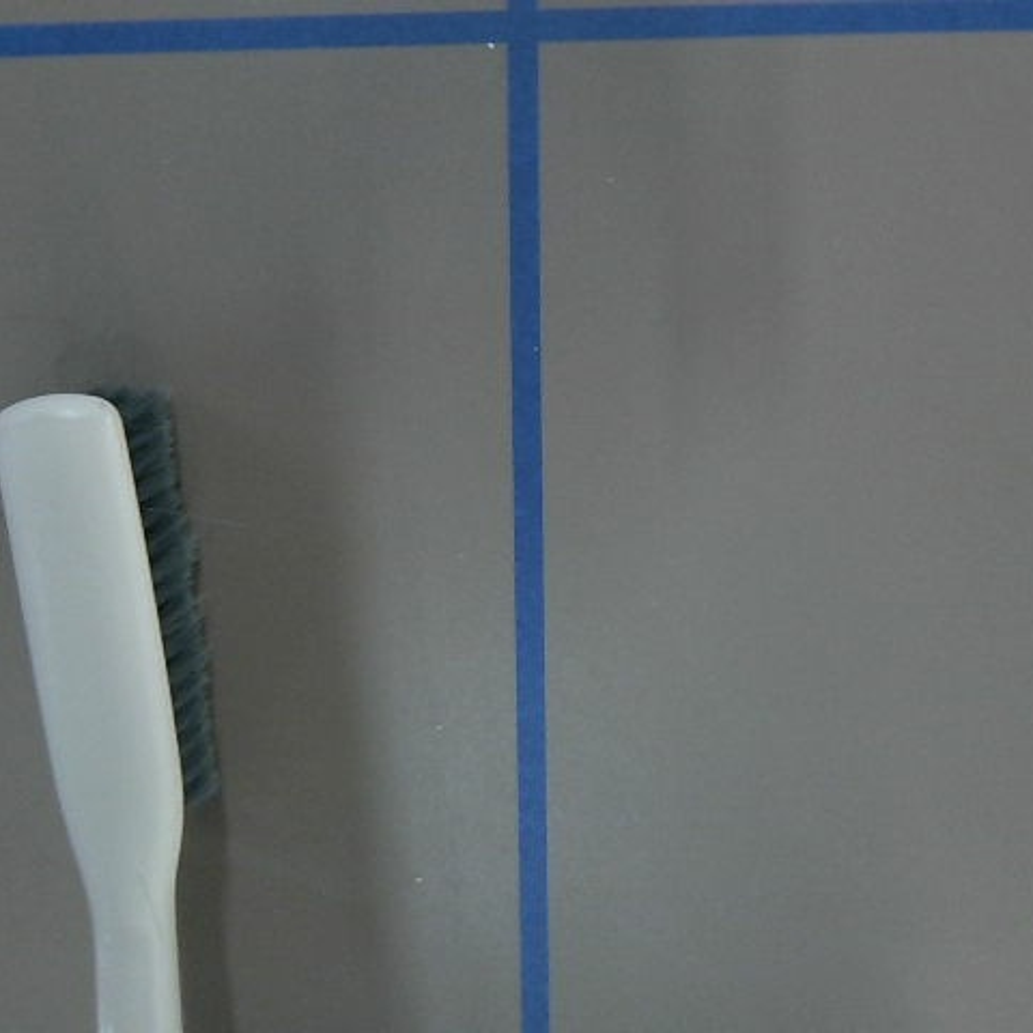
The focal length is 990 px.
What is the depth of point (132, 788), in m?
0.30
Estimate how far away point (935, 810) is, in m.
0.34
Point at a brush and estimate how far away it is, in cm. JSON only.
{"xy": [104, 558], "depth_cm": 29.2}
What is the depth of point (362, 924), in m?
0.35
